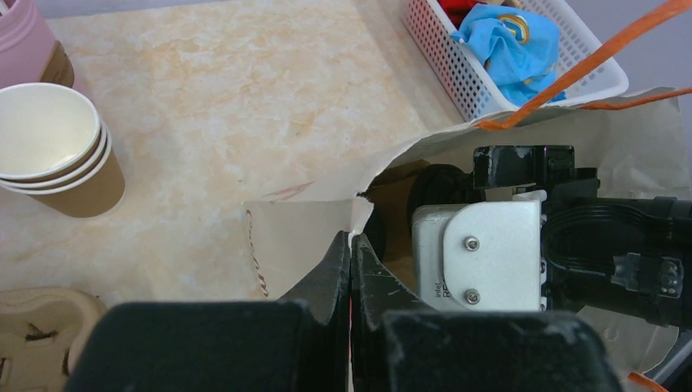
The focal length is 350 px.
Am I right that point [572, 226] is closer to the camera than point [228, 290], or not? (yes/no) Yes.
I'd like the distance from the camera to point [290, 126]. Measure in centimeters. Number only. 46.8
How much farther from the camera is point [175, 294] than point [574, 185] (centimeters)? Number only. 16.6
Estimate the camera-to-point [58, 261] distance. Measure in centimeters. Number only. 33.5
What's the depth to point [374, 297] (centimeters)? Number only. 8.1
